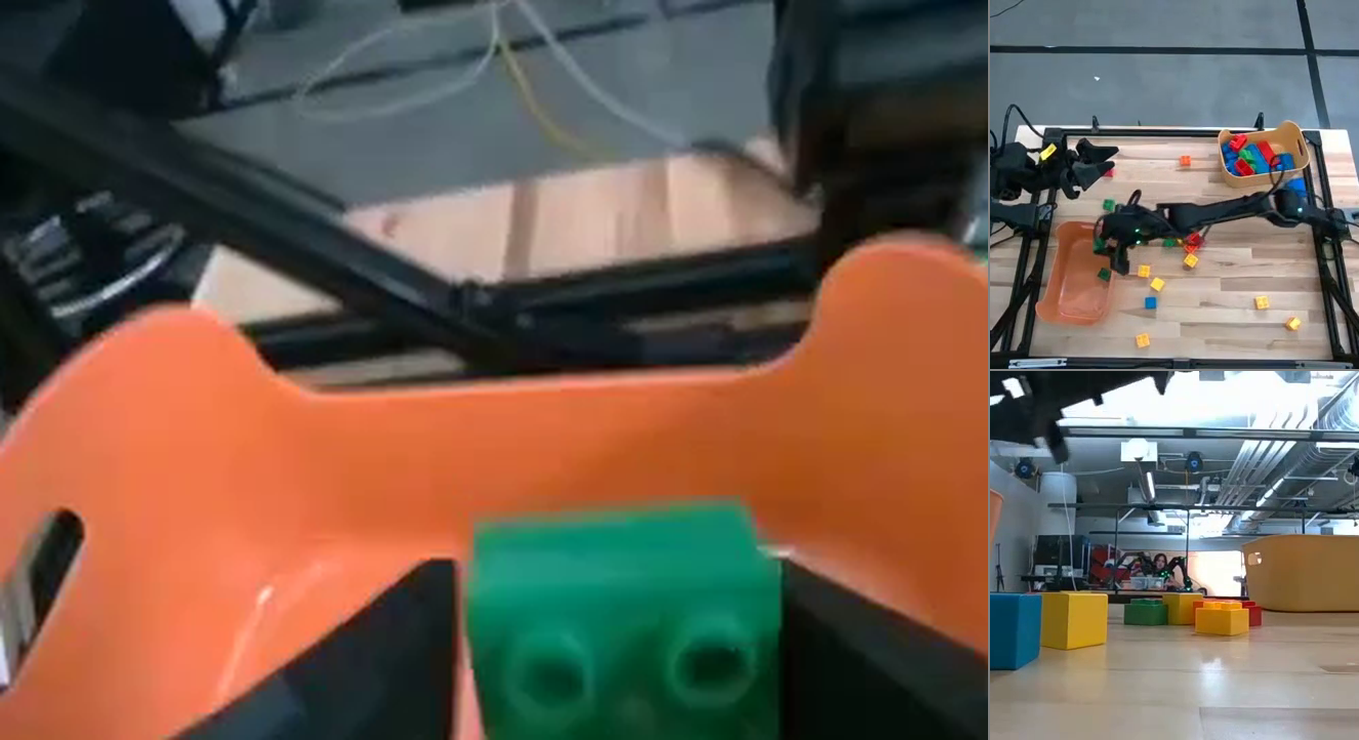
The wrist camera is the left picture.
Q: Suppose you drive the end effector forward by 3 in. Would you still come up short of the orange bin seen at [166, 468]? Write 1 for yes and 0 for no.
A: 1
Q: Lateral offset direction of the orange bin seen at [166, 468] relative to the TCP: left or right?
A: It's left for the orange bin seen at [166, 468].
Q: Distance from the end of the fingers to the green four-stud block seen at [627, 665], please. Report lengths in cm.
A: That's about 1.8 cm.
